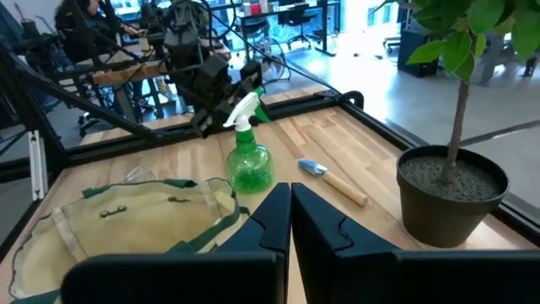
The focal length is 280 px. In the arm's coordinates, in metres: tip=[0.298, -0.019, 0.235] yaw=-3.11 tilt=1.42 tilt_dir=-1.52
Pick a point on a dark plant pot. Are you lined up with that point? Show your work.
Dark plant pot: at (441, 219)
Spot straight below the gripper: below the picture
Offset right in the picture ≈ 0.168 m
Offset up in the picture ≈ 0.157 m
Picture right, in the arm's axes = (cos(yaw), sin(yaw)) = (cos(-3.11), sin(-3.11)) = (-1.000, -0.032)
Picture up, in the arm's axes = (-sin(yaw), cos(yaw)) = (0.032, -1.000)
Move = offset right × picture right + offset up × picture up = 0.168 × (-1.000, -0.032) + 0.157 × (0.032, -1.000) = (-0.163, -0.162) m
Target = tip + move = (0.298, -0.019) + (-0.163, -0.162) = (0.135, -0.181) m
Length of the move = √((-0.163)² + (-0.162)²) = 0.230 m
Lined up (within 0.02 m)? 0.230 ≥ 0.02, so no
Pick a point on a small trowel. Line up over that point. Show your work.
Small trowel: at (315, 169)
Spot straight below the gripper: below the picture
Offset right in the picture ≈ 0.045 m
Offset up in the picture ≈ 0.351 m
Picture right, in the arm's axes = (cos(yaw), sin(yaw)) = (cos(-3.11), sin(-3.11)) = (-1.000, -0.032)
Picture up, in the arm's axes = (-sin(yaw), cos(yaw)) = (0.032, -1.000)
Move = offset right × picture right + offset up × picture up = 0.045 × (-1.000, -0.032) + 0.351 × (0.032, -1.000) = (-0.034, -0.352) m
Target = tip + move = (0.298, -0.019) + (-0.034, -0.352) = (0.264, -0.371) m
Length of the move = √((-0.034)² + (-0.352)²) = 0.354 m
Lined up before the move (within 0.02 m)? 0.354 ≥ 0.02, so no
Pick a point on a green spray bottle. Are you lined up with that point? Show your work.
Green spray bottle: at (250, 163)
Spot straight below the gripper: below the picture
Offset right in the picture ≈ -0.072 m
Offset up in the picture ≈ 0.328 m
Picture right, in the arm's axes = (cos(yaw), sin(yaw)) = (cos(-3.11), sin(-3.11)) = (-1.000, -0.032)
Picture up, in the arm's axes = (-sin(yaw), cos(yaw)) = (0.032, -1.000)
Move = offset right × picture right + offset up × picture up = -0.072 × (-1.000, -0.032) + 0.328 × (0.032, -1.000) = (0.082, -0.326) m
Target = tip + move = (0.298, -0.019) + (0.082, -0.326) = (0.380, -0.345) m
Length of the move = √(0.082² + (-0.326)²) = 0.336 m
Lined up (within 0.02 m)? 0.336 ≥ 0.02, so no
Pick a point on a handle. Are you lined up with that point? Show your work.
Handle: at (353, 193)
Spot straight below the gripper: below the picture
Offset right in the picture ≈ 0.094 m
Offset up in the picture ≈ 0.272 m
Picture right, in the arm's axes = (cos(yaw), sin(yaw)) = (cos(-3.11), sin(-3.11)) = (-1.000, -0.032)
Picture up, in the arm's axes = (-sin(yaw), cos(yaw)) = (0.032, -1.000)
Move = offset right × picture right + offset up × picture up = 0.094 × (-1.000, -0.032) + 0.272 × (0.032, -1.000) = (-0.085, -0.275) m
Target = tip + move = (0.298, -0.019) + (-0.085, -0.275) = (0.213, -0.294) m
Length of the move = √((-0.085)² + (-0.275)²) = 0.288 m
Lined up (within 0.02 m)? 0.288 ≥ 0.02, so no
